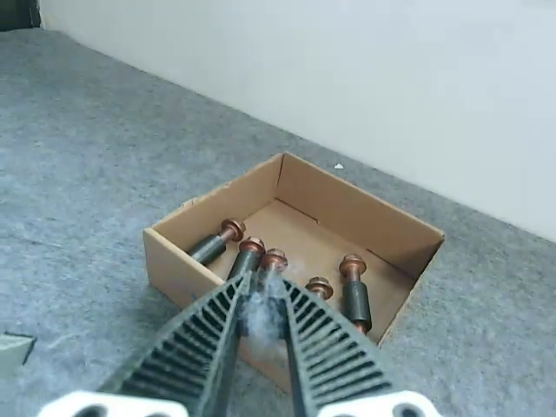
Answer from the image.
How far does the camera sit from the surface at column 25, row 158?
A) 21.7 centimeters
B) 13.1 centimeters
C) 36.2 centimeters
C
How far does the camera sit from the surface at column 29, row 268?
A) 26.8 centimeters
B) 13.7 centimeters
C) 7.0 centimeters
A
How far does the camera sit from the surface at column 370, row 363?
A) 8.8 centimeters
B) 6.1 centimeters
A
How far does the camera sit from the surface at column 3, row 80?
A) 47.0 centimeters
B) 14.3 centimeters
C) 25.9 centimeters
A
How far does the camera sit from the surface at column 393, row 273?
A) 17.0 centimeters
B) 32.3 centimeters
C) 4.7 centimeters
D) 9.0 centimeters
B
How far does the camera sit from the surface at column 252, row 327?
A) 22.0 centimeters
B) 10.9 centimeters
B
